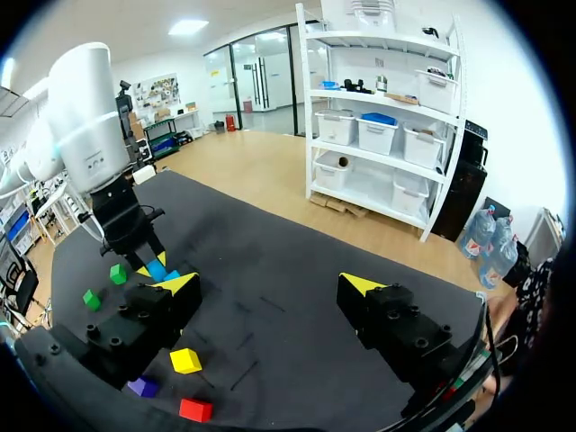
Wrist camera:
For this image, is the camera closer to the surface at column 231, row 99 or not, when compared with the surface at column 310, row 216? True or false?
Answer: false
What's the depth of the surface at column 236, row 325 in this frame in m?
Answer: approx. 0.24 metres
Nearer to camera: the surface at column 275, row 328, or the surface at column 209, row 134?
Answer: the surface at column 275, row 328
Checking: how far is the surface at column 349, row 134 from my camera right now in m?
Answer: approx. 1.21 metres
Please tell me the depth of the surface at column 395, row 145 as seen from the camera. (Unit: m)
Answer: approx. 1.24 metres
